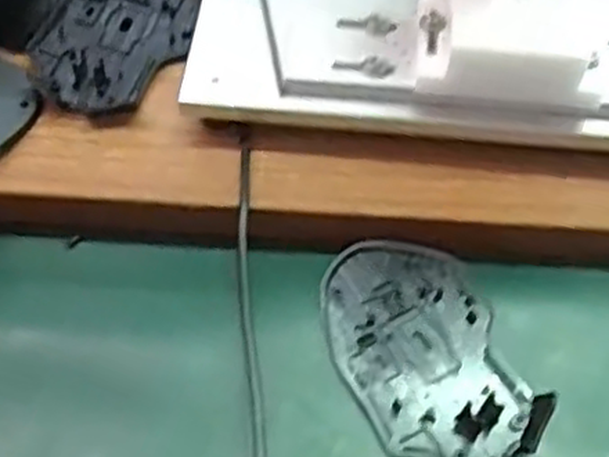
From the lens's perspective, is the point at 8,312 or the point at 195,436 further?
the point at 8,312

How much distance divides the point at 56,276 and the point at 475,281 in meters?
0.20

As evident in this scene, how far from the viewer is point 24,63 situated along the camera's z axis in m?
0.42

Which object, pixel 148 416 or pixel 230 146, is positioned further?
pixel 230 146

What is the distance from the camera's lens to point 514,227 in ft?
1.28

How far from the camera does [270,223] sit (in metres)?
0.38

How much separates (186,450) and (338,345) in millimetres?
81

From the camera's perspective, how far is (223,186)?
15.18 inches

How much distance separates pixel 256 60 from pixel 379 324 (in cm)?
14.3

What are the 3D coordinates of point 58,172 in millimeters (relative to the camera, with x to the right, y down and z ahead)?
(-119, -27, 392)

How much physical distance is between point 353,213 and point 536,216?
8.7cm

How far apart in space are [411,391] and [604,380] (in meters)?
0.09

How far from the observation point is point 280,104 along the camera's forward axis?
1.279ft

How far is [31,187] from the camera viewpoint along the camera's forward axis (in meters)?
0.39

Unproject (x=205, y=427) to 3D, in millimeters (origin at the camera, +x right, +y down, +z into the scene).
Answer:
(-41, 83, 336)

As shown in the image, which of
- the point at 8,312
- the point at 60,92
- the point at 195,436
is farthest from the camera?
the point at 60,92

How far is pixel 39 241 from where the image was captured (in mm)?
391

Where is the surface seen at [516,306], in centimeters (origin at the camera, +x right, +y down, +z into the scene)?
(9.8, 3.6, 37.8)

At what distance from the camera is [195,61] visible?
401 mm

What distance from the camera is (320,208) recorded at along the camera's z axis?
38.5 centimetres

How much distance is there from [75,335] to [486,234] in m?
0.20

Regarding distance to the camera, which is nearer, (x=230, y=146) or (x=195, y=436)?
(x=195, y=436)

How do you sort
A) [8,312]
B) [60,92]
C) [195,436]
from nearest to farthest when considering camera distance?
1. [195,436]
2. [8,312]
3. [60,92]
